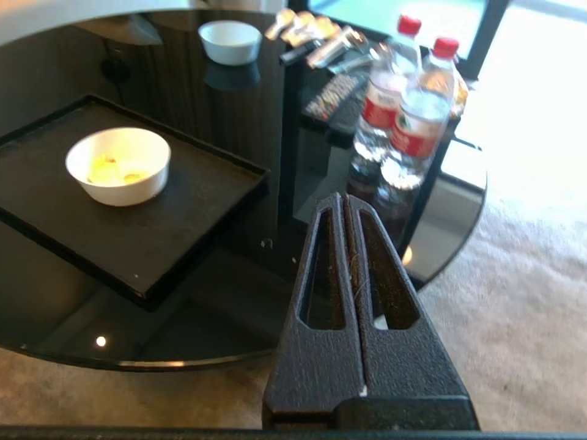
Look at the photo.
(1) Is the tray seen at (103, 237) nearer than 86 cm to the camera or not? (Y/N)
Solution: Y
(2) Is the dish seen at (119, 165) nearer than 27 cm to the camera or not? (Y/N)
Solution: N
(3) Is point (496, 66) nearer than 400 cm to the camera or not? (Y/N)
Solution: Y
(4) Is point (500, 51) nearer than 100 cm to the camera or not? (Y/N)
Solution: N
